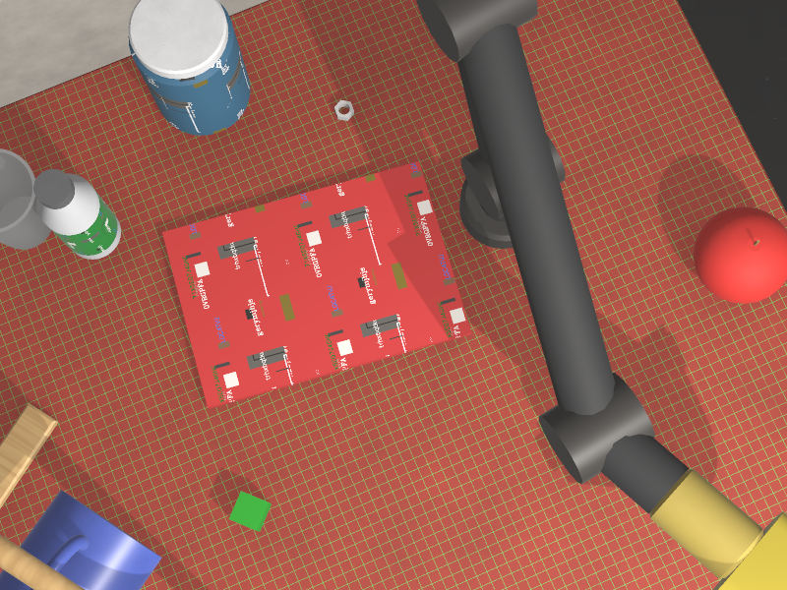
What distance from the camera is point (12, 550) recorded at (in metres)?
0.848

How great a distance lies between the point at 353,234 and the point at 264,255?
8.2 centimetres

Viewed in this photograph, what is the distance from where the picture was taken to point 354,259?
115.4 centimetres

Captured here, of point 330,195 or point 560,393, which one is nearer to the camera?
point 560,393

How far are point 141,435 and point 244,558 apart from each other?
5.56 inches

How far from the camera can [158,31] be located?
1052mm

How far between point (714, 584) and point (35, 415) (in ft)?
1.983

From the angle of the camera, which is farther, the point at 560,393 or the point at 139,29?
the point at 139,29

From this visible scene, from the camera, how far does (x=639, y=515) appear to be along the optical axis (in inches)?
43.93

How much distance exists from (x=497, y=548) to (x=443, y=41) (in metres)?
0.449

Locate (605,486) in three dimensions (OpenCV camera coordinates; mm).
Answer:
(184, 166, 1121)

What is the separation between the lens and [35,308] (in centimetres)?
115.6

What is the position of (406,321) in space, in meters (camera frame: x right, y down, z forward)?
(0.012, 0.023, 1.142)

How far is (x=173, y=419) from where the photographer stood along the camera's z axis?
1.135 meters

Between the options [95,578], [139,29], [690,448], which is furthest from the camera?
[690,448]

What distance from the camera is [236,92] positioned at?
1138mm

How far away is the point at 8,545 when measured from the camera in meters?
0.850
